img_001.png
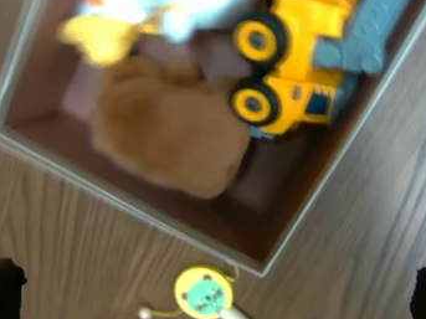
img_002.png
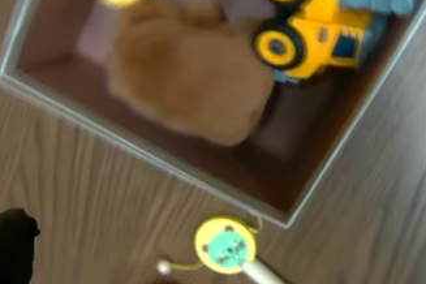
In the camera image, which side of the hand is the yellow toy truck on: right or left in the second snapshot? right
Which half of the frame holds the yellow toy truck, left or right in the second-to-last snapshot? right
